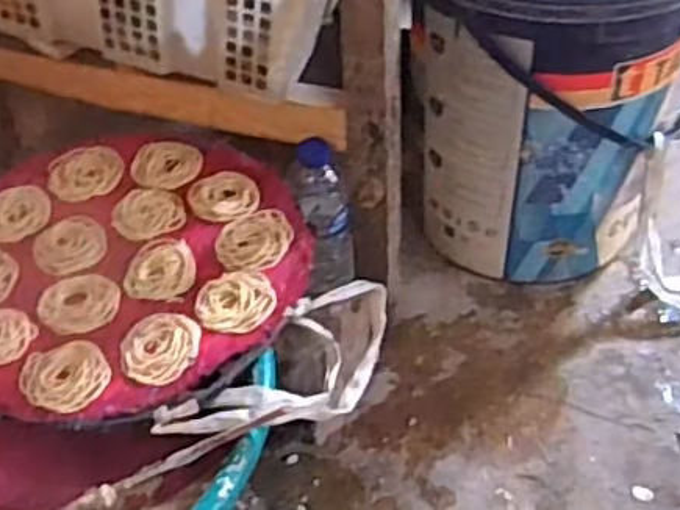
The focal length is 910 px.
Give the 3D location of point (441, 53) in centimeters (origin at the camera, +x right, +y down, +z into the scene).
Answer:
(10.3, -20.4, 92.0)

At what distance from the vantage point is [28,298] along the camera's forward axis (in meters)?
0.814

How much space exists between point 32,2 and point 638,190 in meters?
0.659

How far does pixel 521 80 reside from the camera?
2.872ft

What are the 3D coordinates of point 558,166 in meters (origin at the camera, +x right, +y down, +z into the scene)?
(0.227, -0.092, 0.942)

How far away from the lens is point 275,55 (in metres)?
0.829

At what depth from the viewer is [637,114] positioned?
929 mm

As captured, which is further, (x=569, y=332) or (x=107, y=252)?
(x=569, y=332)

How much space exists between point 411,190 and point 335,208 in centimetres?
19.8

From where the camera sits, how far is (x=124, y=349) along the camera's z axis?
2.509 feet

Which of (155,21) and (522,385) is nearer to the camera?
(155,21)

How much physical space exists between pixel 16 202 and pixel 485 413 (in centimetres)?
52.4

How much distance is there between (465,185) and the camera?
39.94 inches

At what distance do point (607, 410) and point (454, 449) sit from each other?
165 millimetres

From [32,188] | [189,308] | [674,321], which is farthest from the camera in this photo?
[674,321]

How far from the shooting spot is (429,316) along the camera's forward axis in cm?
104.1

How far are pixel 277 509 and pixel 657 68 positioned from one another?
0.564m

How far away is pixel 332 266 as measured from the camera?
1004 millimetres

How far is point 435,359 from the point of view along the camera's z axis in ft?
3.260

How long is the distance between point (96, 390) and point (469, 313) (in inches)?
18.24

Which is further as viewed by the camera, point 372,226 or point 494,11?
point 372,226

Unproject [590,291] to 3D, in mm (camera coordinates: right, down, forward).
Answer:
(293, 43, 1065)

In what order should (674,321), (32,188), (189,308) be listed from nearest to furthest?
(189,308) → (32,188) → (674,321)
